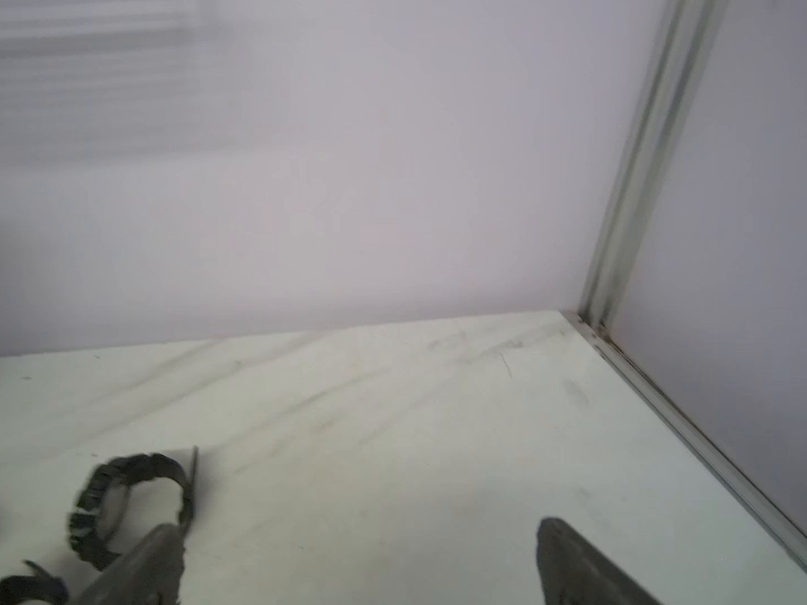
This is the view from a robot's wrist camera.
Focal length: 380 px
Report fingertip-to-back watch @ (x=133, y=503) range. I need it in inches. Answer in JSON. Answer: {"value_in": 10.7}
